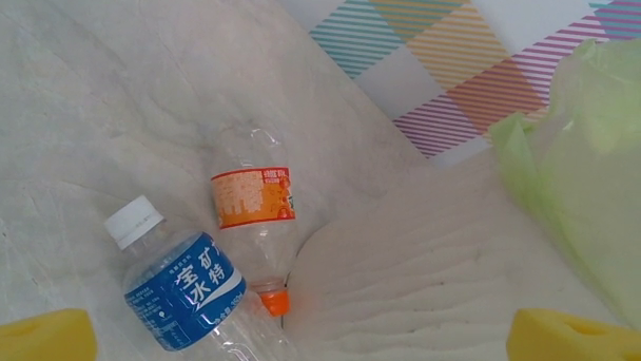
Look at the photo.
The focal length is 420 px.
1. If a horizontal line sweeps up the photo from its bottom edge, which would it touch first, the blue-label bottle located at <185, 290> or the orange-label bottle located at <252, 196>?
the blue-label bottle
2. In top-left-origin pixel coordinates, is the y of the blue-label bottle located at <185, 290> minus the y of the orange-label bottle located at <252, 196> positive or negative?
positive
